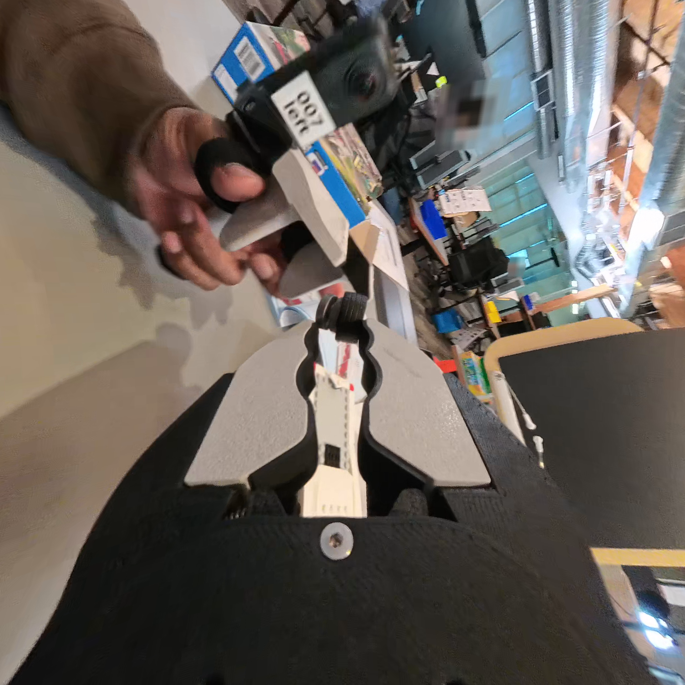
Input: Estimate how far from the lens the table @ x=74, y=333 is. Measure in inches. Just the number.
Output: 7.1
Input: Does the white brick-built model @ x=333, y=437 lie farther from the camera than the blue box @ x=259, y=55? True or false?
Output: false
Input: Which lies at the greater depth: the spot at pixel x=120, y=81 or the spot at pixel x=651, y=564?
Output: spot at pixel x=651, y=564
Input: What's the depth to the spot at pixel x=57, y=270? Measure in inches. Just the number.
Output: 7.2
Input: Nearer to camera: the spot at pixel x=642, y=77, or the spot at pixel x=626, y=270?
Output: spot at pixel x=642, y=77
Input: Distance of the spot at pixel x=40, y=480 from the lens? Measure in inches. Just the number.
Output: 5.9
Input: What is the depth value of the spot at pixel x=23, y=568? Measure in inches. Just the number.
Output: 5.4
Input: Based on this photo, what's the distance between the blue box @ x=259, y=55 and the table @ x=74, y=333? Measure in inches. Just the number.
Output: 15.1
